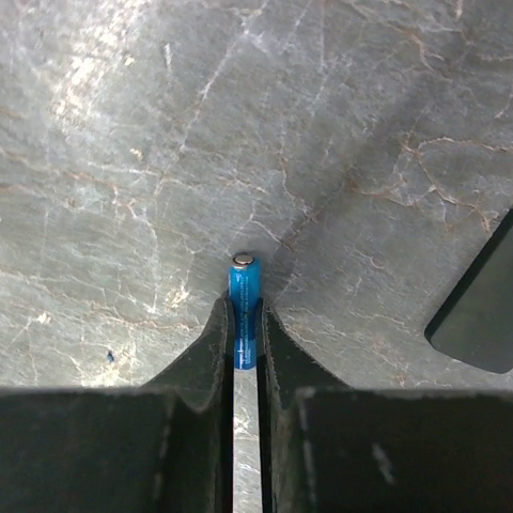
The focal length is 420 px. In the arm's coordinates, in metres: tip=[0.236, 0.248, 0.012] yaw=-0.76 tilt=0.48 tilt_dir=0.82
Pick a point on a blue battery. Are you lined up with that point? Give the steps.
Blue battery: at (245, 269)
Going straight down, the gripper lands at: (245, 304)
Offset right in the image ≈ 0.000 m
Offset up in the image ≈ 0.016 m
Image right, in the arm's axes = (cos(yaw), sin(yaw)) = (cos(-0.76), sin(-0.76)) = (0.725, -0.689)
Image up, in the arm's axes = (-sin(yaw), cos(yaw)) = (0.689, 0.725)
Move = offset right · image right + offset up · image up = 0.000 · (0.725, -0.689) + 0.016 · (0.689, 0.725) = (0.011, 0.012) m
Goal = tip + move = (0.236, 0.248) + (0.011, 0.012) = (0.247, 0.260) m
Distance to move = √(0.011² + 0.012²) = 0.016 m
Lined up (within 0.02 m)? 0.016 < 0.02, so yes
